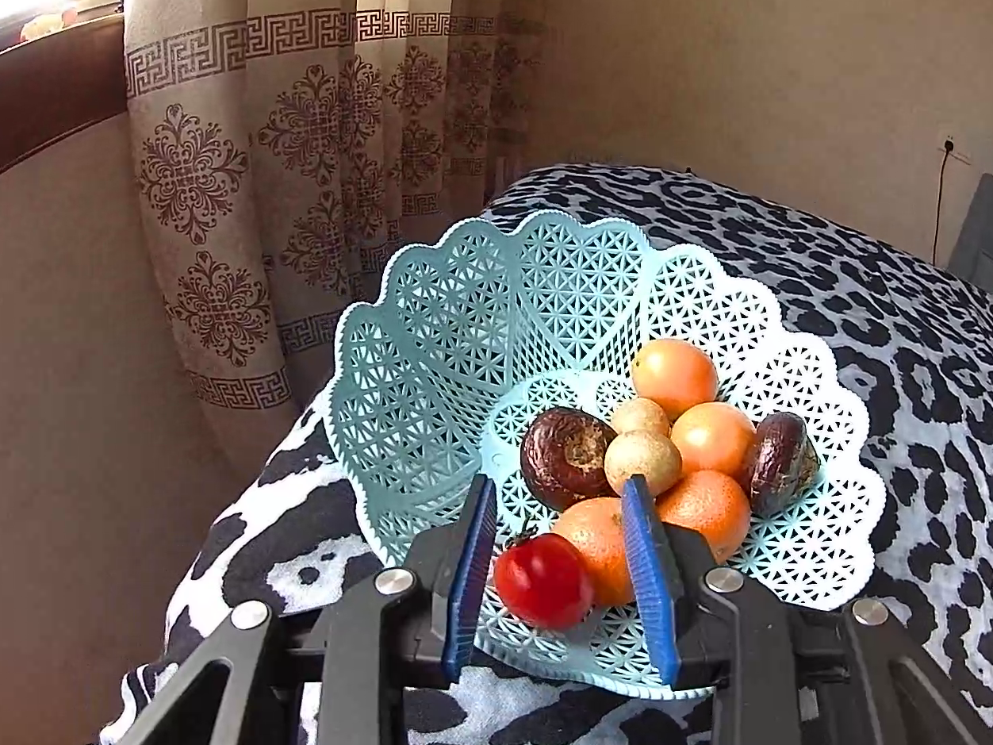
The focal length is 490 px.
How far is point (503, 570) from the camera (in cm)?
12.1
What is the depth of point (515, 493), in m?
0.19
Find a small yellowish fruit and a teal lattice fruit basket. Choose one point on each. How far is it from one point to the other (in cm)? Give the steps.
Small yellowish fruit: pixel (649, 455), depth: about 15.8 cm
Teal lattice fruit basket: pixel (487, 329), depth: about 22.4 cm
Gap across the image: about 7.8 cm
Depth gap = 22.4 - 15.8 = 6.6 cm
Distance = sqrt(gap across the image^2 + depth gap^2) = sqrt(7.8^2 + 6.6^2) = 10.2 cm
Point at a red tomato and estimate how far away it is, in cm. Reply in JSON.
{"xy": [544, 587], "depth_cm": 11.7}
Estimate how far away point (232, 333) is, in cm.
46.2
